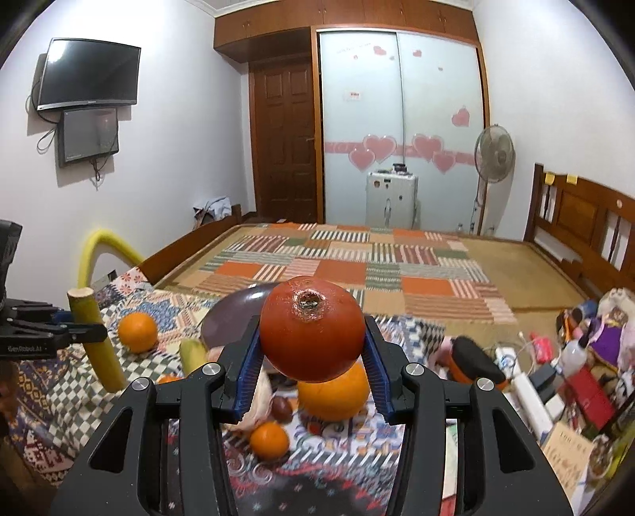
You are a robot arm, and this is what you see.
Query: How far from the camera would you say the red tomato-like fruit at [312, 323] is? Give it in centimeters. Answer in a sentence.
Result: The red tomato-like fruit at [312, 323] appears at a camera distance of 9.0 centimeters.
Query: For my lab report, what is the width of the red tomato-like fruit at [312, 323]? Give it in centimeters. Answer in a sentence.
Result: Width-wise, the red tomato-like fruit at [312, 323] comes in at 4.4 centimeters.
